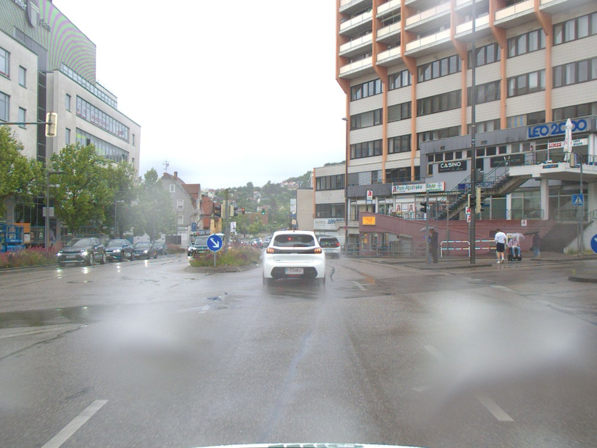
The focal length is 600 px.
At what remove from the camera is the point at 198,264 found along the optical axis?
2250 cm

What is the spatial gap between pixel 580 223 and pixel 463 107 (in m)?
26.5

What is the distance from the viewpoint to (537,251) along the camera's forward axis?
125ft

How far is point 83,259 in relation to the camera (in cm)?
3462

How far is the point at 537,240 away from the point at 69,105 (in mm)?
50760

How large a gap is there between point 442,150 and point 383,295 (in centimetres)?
4808

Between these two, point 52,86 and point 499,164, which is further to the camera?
point 52,86

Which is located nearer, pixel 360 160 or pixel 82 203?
pixel 82 203

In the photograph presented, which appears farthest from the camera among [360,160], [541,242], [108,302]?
[360,160]

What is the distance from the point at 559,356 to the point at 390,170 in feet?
223

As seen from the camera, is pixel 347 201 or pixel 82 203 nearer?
pixel 82 203

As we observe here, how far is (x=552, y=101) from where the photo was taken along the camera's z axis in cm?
5611

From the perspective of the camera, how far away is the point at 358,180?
260ft

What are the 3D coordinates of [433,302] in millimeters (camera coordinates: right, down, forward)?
(2770, 1542, 12427)

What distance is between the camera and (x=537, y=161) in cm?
4643

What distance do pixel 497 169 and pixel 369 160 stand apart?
2560 cm

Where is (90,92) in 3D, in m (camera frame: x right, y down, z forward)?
(-25.07, -15.16, 72.14)

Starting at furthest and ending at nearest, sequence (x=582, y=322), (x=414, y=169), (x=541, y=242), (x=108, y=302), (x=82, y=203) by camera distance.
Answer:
(x=414, y=169)
(x=82, y=203)
(x=541, y=242)
(x=108, y=302)
(x=582, y=322)

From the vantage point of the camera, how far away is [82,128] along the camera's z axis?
69.2m

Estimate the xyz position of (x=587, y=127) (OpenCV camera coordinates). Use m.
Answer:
(22.18, -7.08, 46.70)

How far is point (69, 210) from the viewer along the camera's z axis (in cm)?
5613

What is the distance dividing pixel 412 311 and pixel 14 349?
6729mm

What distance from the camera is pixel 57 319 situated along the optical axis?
33.4ft
